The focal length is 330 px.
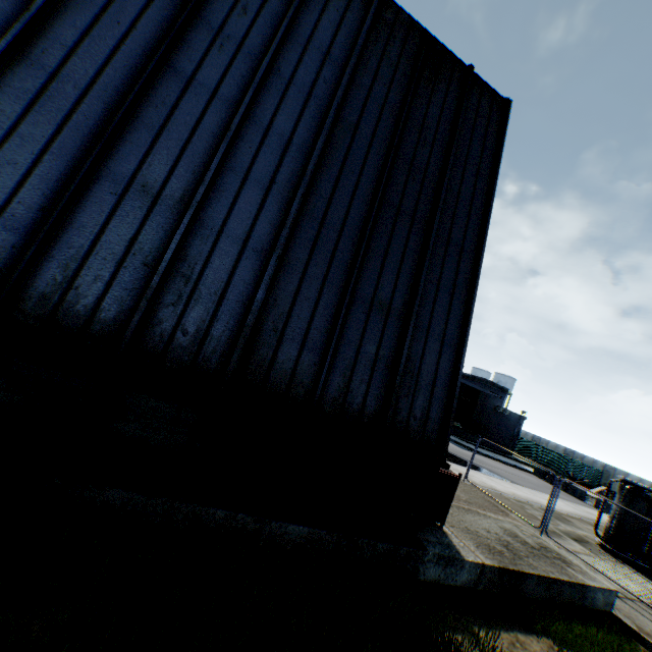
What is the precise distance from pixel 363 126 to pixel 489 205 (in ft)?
11.9

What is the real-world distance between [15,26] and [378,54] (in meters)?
6.43

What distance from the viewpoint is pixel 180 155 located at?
518 centimetres

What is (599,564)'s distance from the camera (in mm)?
10859

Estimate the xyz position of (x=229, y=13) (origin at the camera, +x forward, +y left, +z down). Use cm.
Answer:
(593, 175, -568)

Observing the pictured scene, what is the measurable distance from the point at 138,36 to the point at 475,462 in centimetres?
2725

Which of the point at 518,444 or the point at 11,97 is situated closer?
the point at 11,97

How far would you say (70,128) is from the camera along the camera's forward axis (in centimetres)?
461

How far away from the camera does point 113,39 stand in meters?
5.04

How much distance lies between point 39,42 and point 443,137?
298 inches

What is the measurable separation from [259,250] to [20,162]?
10.7 feet

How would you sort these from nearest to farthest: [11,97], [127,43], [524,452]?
[11,97]
[127,43]
[524,452]

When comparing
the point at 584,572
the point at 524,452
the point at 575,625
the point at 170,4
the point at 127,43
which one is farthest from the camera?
the point at 524,452

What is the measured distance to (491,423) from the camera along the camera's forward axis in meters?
37.8

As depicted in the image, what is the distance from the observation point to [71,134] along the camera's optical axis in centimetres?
461

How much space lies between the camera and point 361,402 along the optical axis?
5.82 metres

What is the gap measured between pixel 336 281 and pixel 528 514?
46.8 ft

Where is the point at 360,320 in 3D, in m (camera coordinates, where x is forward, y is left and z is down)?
(6.07, -0.64, -0.10)

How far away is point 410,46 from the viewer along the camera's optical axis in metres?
7.77

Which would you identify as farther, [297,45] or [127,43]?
[297,45]

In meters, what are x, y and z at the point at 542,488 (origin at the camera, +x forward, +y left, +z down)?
(24.17, -16.05, 12.05)

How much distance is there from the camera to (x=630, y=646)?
21.6ft

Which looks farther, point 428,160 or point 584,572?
point 584,572
